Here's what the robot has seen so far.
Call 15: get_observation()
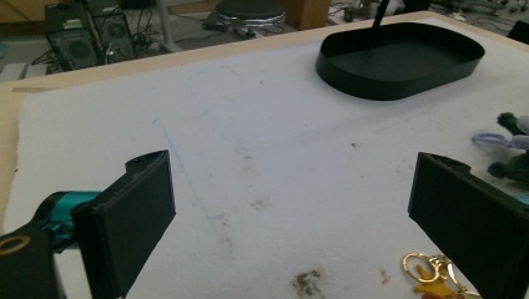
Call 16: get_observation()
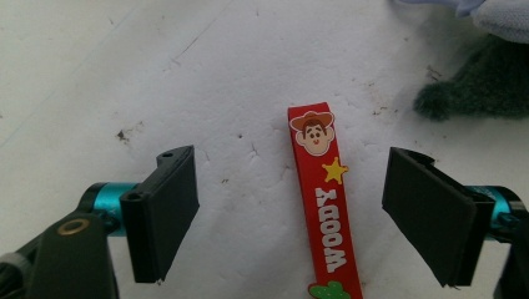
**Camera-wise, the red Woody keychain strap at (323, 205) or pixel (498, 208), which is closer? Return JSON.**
{"answer": "pixel (498, 208)"}

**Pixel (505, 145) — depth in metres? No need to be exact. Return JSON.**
{"answer_m": 0.12}

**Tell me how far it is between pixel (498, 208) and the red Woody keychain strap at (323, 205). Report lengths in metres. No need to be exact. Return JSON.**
{"answer_m": 0.05}

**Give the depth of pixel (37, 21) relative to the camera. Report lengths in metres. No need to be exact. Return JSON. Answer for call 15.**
{"answer_m": 1.74}

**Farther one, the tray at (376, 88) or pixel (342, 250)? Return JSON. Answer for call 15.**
{"answer": "tray at (376, 88)"}

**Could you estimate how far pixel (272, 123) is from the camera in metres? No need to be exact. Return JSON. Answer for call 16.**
{"answer_m": 0.12}

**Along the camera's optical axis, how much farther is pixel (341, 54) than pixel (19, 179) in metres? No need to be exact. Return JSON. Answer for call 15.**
{"answer_m": 0.21}

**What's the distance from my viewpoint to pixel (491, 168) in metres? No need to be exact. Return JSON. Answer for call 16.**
{"answer_m": 0.12}

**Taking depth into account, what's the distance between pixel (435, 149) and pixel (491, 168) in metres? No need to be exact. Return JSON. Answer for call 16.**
{"answer_m": 0.03}

